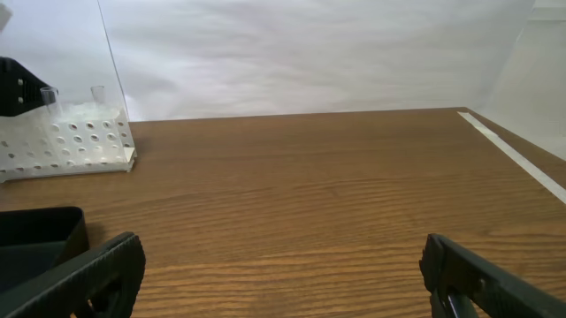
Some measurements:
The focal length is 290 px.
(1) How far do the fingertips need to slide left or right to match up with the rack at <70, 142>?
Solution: 0.306 m to the left
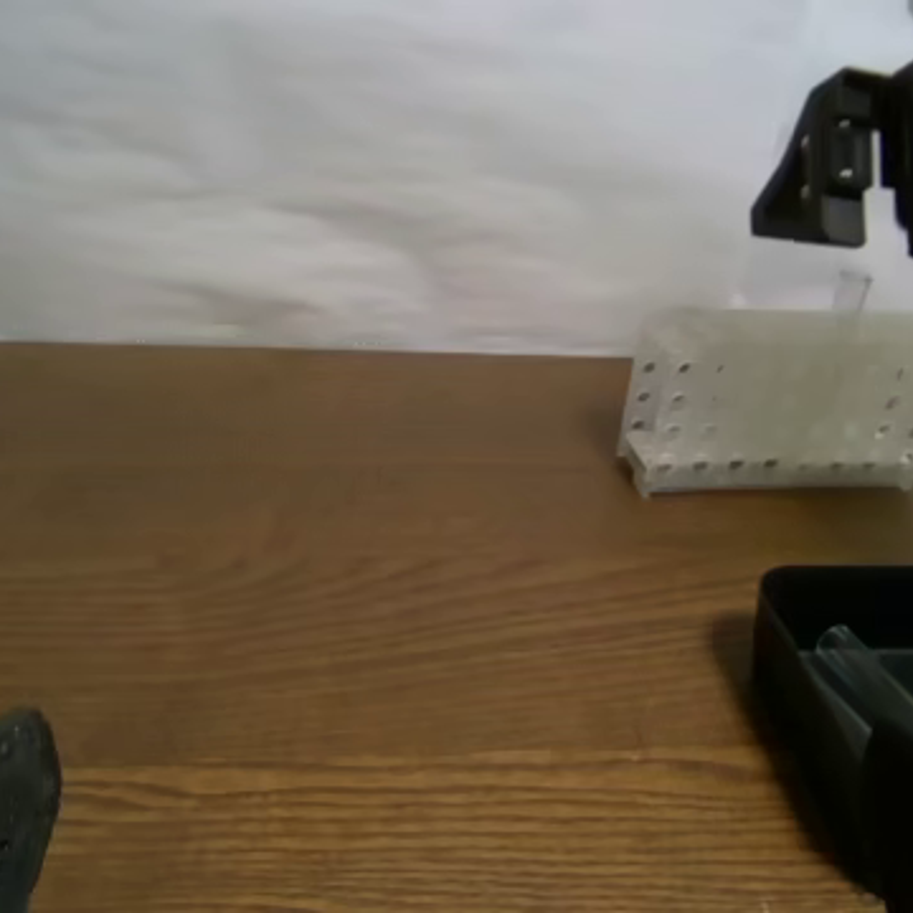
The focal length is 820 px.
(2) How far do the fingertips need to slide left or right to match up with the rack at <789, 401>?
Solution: 0.166 m to the right
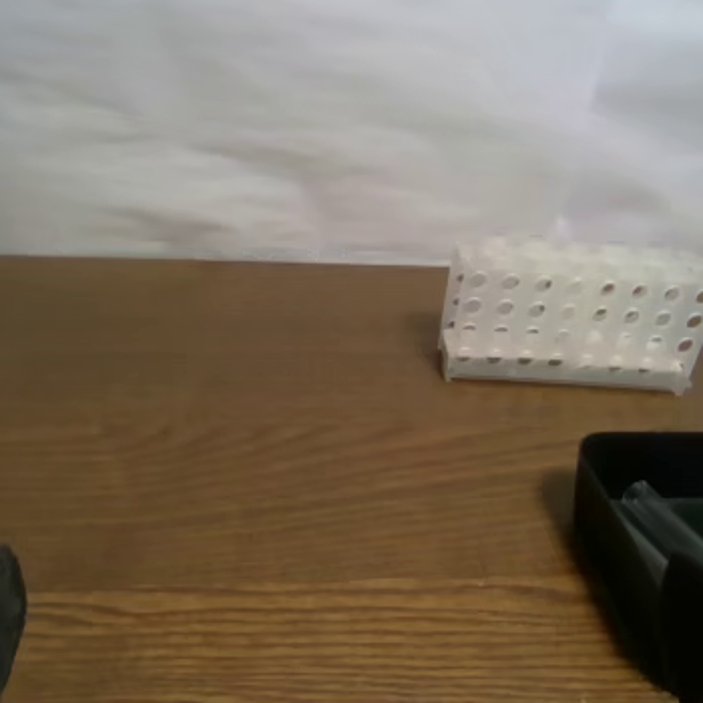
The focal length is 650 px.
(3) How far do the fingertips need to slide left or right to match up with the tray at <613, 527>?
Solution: 0.120 m to the right
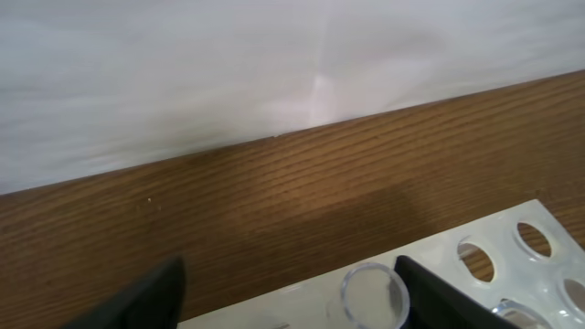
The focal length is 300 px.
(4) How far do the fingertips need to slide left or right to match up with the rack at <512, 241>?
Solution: 0.093 m to the right
